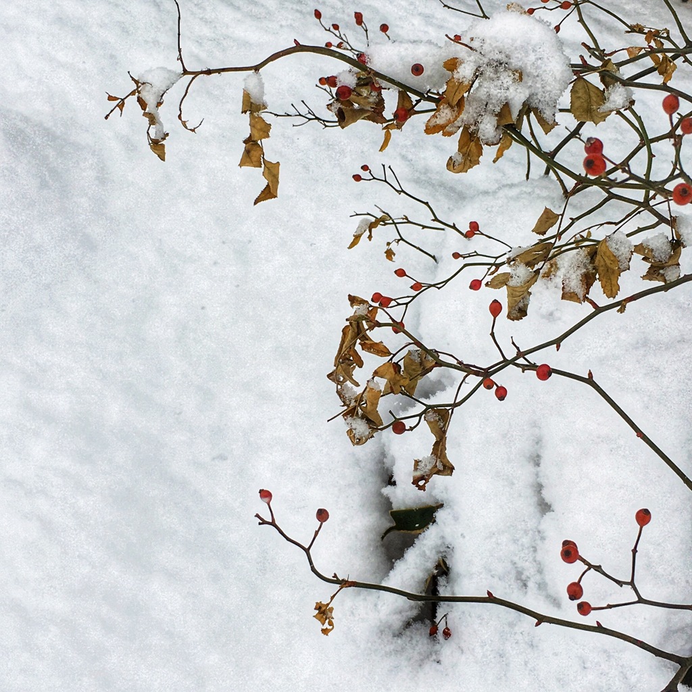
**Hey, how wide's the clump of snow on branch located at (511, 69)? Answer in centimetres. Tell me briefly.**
Somewhere near 9.0 cm.

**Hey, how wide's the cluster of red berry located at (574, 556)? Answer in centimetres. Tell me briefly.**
Somewhere near 5.7 cm.

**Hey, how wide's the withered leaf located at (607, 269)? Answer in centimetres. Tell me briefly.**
Somewhere near 1.8 cm.

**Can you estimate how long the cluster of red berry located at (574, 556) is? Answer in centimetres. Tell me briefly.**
Estimated 8.7 cm.

